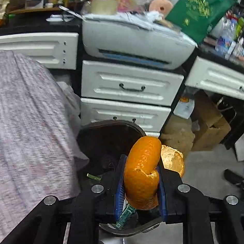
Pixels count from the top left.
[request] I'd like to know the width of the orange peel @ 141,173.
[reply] ~2.1 centimeters.
